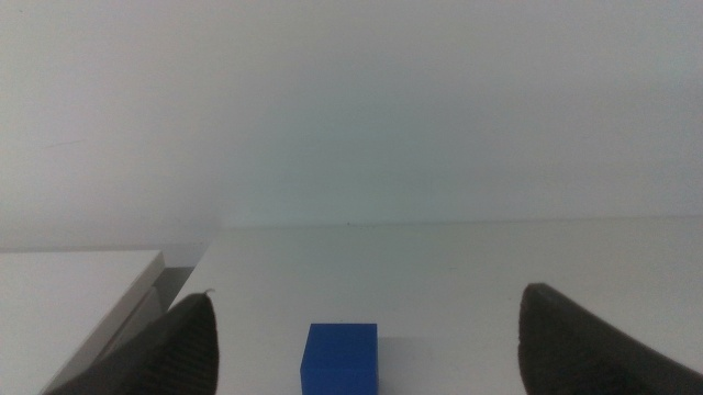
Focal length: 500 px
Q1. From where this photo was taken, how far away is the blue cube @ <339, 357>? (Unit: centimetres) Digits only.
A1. 34.7

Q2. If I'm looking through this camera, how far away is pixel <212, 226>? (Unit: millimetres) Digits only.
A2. 673

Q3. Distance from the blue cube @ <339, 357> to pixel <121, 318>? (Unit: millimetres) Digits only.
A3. 284

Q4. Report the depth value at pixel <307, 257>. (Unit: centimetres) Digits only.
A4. 58.6

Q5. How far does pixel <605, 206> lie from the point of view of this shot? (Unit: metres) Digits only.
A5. 0.640

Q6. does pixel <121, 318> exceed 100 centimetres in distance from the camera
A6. no

